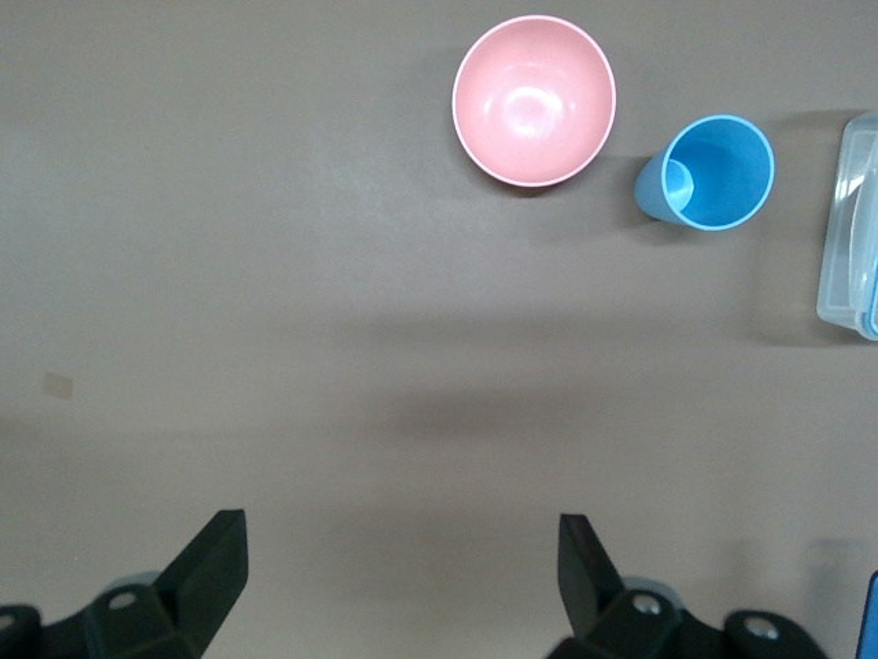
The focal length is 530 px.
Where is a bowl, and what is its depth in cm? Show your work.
Pixel: (535, 85)
Edges: (453, 100), (615, 100)
Size in the image = 615 − 453 = 162 px
Physical size ≈ 13.5 cm
Distance = focal length × physical size / size in the image = 530 × 13.5 / 162 = 44.2 cm
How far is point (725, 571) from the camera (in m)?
0.56
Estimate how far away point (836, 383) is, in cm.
52.0
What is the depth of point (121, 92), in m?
0.50
